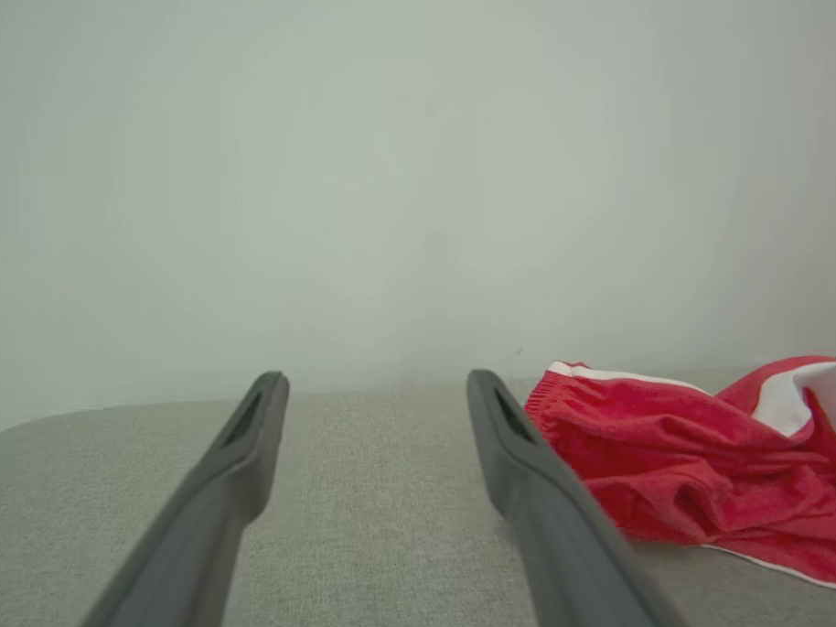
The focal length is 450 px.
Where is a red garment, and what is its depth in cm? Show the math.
Location: (787, 472)
Endpoints: (728, 550), (779, 362)
Size in the image = sqrt((779 - 728)^2 + (550 - 362)^2) = 195 px
Actual size ≈ 10.7 cm
Distance from the camera = focal length * actual size / size in the image = 450 * 10.7 / 195 = 24.7 cm
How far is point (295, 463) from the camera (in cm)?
32.5
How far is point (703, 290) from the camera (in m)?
0.70
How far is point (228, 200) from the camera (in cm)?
58.4
